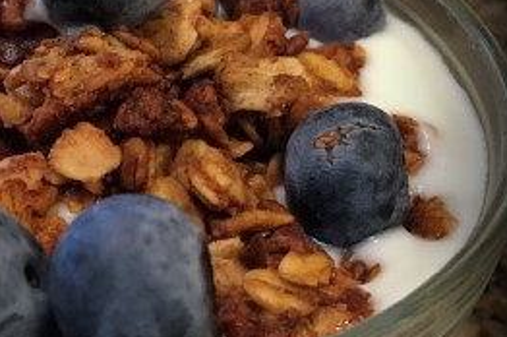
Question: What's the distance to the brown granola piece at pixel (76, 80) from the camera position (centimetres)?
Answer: 18.3

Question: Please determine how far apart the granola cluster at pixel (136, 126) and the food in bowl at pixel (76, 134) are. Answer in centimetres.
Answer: 0.6

